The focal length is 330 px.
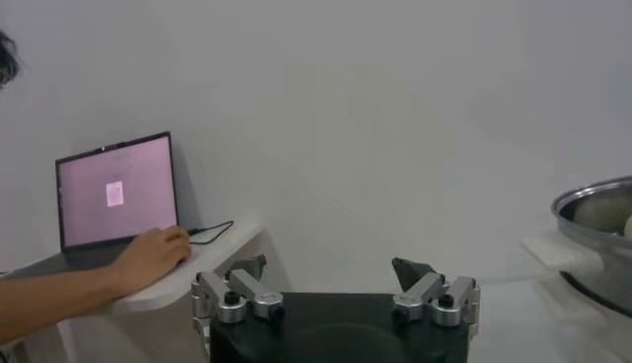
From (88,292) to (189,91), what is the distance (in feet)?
1.662

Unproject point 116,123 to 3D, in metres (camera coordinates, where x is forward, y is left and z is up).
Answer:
(0.839, 0.519, 0.164)

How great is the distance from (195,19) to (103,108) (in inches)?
13.56

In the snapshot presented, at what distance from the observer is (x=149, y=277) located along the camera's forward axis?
0.489m

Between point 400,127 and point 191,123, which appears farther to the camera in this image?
point 191,123

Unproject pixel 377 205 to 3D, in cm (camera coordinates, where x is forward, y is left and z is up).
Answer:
(70.1, -13.2, -4.0)

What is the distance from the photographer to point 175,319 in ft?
2.868

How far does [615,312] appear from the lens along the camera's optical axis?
0.963 ft

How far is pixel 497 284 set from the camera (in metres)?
0.644

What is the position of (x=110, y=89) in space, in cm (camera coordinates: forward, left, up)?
(82.8, 52.8, 25.0)

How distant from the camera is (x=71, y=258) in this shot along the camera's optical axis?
29.97 inches

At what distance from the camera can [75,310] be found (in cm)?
42.3

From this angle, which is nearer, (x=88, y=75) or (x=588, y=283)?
(x=588, y=283)

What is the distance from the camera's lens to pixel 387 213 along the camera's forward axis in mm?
699

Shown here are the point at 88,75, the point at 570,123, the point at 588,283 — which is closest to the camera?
the point at 588,283

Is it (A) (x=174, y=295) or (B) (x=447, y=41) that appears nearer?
(A) (x=174, y=295)

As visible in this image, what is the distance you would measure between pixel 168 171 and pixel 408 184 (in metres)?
0.550

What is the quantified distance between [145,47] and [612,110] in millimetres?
988

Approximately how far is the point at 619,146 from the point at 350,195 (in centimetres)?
49.7

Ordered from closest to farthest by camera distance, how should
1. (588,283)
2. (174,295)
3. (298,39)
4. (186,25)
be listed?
(588,283)
(174,295)
(298,39)
(186,25)

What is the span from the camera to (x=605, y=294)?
0.300 metres

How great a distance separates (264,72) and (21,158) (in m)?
0.778

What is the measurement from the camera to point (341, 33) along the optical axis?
674 mm
